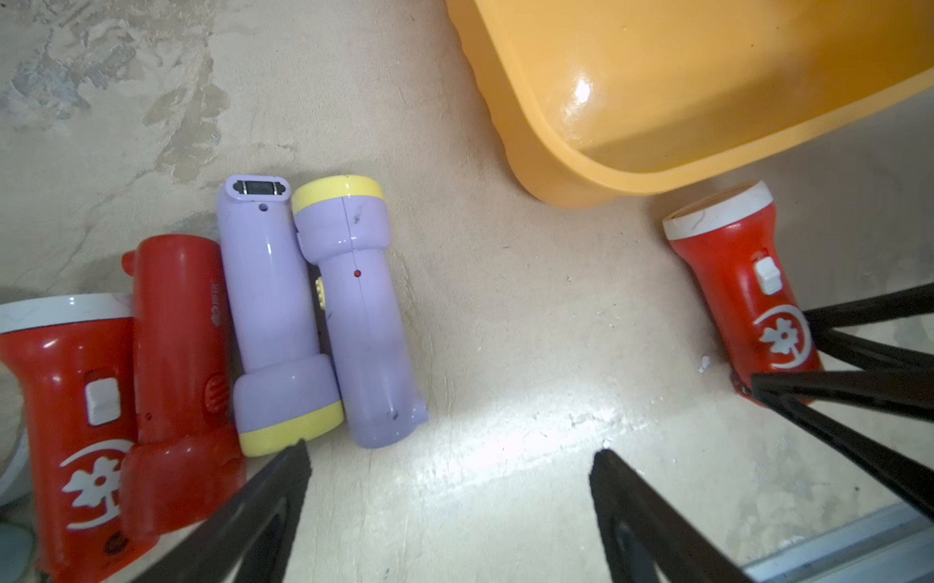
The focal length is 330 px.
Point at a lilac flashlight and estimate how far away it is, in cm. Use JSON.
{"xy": [338, 205], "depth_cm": 14.8}
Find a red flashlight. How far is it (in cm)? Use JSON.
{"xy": [183, 468], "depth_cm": 13.8}
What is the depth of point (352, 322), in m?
0.151
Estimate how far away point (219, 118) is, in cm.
19.2
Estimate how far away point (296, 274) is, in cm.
15.8
